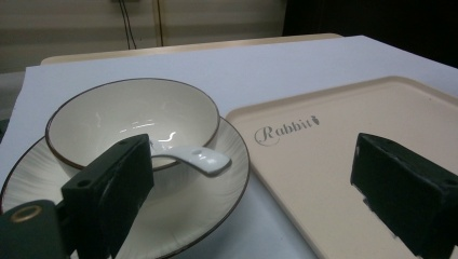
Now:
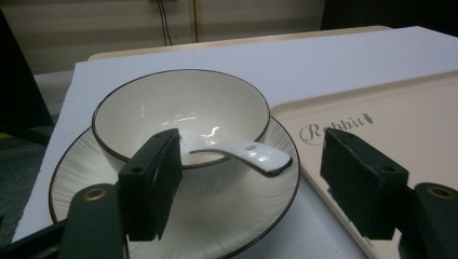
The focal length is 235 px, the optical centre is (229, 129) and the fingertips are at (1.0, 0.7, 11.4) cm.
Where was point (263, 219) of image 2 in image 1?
[215, 215]
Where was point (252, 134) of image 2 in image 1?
[202, 139]
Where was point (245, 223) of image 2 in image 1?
[200, 220]
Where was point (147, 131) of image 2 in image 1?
[104, 139]
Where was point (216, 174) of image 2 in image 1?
[168, 177]
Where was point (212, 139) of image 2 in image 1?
[169, 144]
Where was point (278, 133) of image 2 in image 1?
[232, 136]
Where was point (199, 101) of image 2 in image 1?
[156, 109]
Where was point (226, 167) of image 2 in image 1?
[177, 170]
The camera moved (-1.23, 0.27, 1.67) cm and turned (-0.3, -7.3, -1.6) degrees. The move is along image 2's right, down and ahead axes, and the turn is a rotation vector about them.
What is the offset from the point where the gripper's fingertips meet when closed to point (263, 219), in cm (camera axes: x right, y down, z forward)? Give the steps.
In image 1: (215, 215)
Lens distortion: small
Corrected for the turn = (215, 215) rotated by (0.3, 7.3, 1.6) degrees = (243, 214)
Disparity in x = 243 − 263 = -20 px
Pixels from centre = 243 − 229 = 14 px
Depth = (focal length × move right − pixels from centre × move ahead) / disparity = (235 × (-1.23) − 14 × 1.67) / (-20) = (-289.05 − 23.38) / (-20) = -312.43 / (-20) = 15.6 cm
Right of the camera = (x − centre x) × depth / focal length = (263 − 229) × 15.6 / 235 = 2.3 cm
Down from the camera = (y − centre y) × depth / focal length = (219 − 129) × 15.6 / 235 = 6.0 cm
Offset = (right, down, depth) − fingertips = (2.3, 6.0, 15.6) − (1.0, 0.7, 11.4) = (1.3, 5.3, 4.2) cm
Between the fingers? no
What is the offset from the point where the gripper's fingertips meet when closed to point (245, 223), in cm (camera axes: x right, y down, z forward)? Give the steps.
In image 1: (200, 220)
Lens distortion: small
Corrected for the turn = (200, 220) rotated by (0.3, 7.3, 1.6) degrees = (228, 217)
Disparity in x = 228 − 245 = -17 px
Pixels from centre = 228 − 229 = -1 px
Depth = (focal length × move right − pixels from centre × move ahead) / disparity = (235 × (-1.23) − (-1) × 1.67) / (-17) = (-289.05 − (-1.67)) / (-17) = -287.38 / (-17) = 16.9 cm
Right of the camera = (x − centre x) × depth / focal length = (245 − 229) × 16.9 / 235 = 1.2 cm
Down from the camera = (y − centre y) × depth / focal length = (223 − 129) × 16.9 / 235 = 6.8 cm
Offset = (right, down, depth) − fingertips = (1.2, 6.8, 16.9) − (1.0, 0.7, 11.4) = (0.2, 6.1, 5.5) cm
Between the fingers? no
